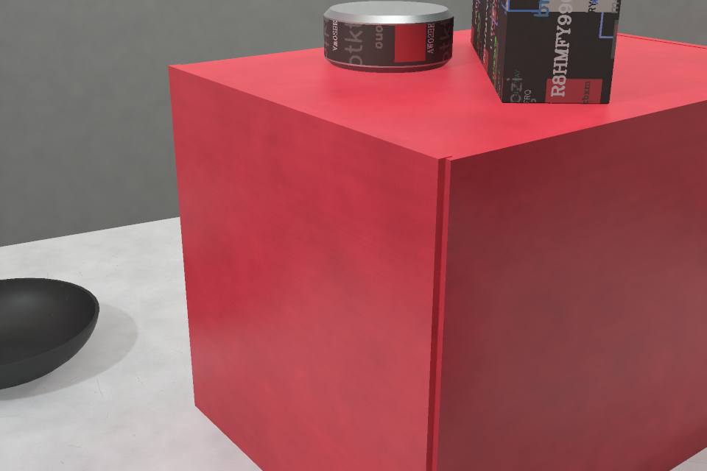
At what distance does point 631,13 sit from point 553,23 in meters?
3.410

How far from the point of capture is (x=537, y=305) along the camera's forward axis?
0.433 meters

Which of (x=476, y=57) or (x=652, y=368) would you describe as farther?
(x=476, y=57)

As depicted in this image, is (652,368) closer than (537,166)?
No

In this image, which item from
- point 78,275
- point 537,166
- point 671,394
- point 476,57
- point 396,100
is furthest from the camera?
point 78,275

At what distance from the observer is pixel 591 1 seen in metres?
0.440

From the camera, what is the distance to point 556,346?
0.455 meters

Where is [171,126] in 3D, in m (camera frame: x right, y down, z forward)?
(-0.671, -0.402, 3.159)

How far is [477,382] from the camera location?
0.422m

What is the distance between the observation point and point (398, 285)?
408 mm

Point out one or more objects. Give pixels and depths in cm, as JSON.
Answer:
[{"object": "can", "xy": [388, 36], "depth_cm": 52.6}]

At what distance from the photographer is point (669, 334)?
1.722 feet

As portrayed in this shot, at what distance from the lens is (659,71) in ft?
1.784

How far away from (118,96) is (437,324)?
9.378ft

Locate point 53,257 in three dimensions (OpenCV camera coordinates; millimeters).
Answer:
(-321, 23, 918)

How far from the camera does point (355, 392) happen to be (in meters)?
0.461

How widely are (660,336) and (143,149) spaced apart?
283.3 centimetres

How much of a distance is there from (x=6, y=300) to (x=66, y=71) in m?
2.402
